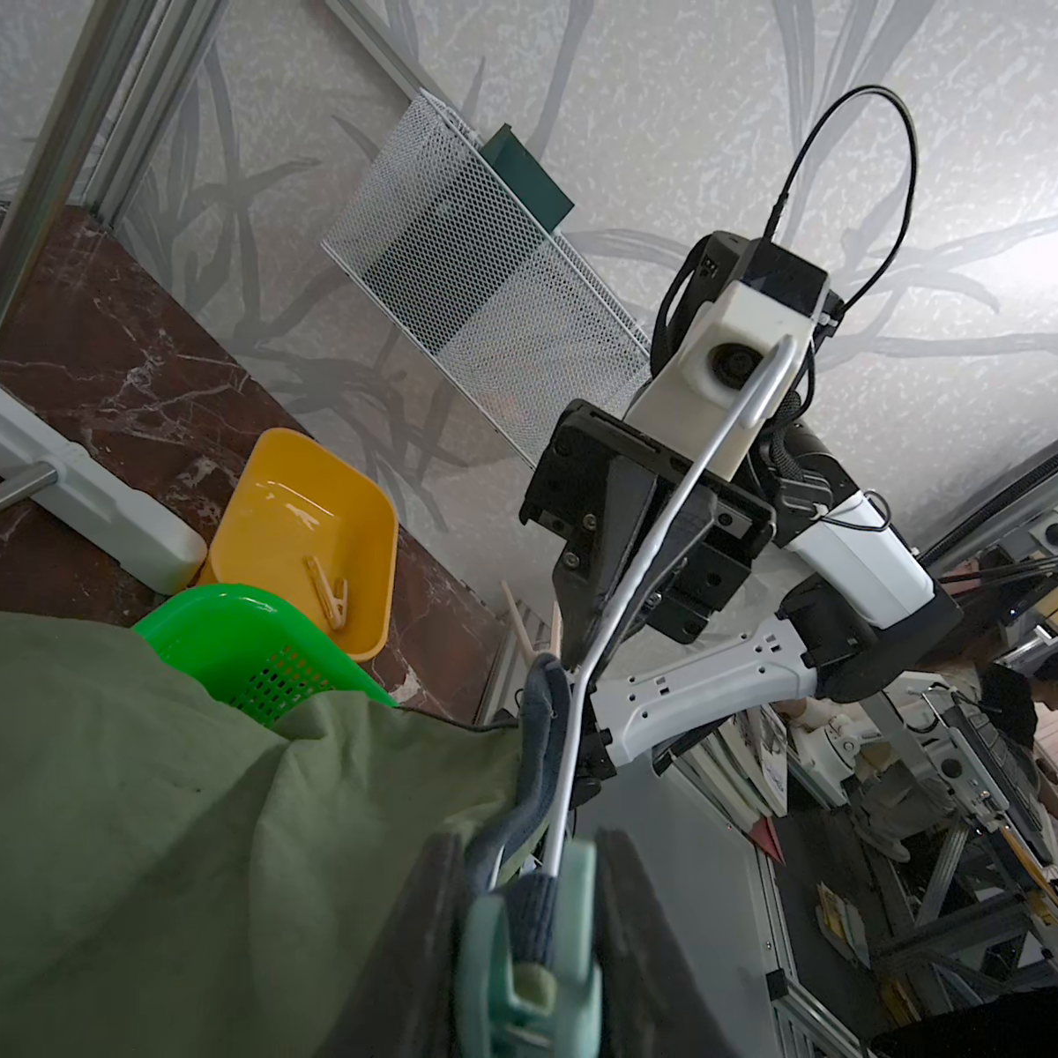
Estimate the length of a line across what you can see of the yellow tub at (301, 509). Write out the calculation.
True span ≈ 17.7 cm
Opposite edges: (231, 498), (392, 579)
Span in the image = √((392 - 231)² + (579 - 498)²) = 180 px
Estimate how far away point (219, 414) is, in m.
0.656
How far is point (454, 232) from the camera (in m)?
0.622
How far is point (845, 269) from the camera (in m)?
0.664
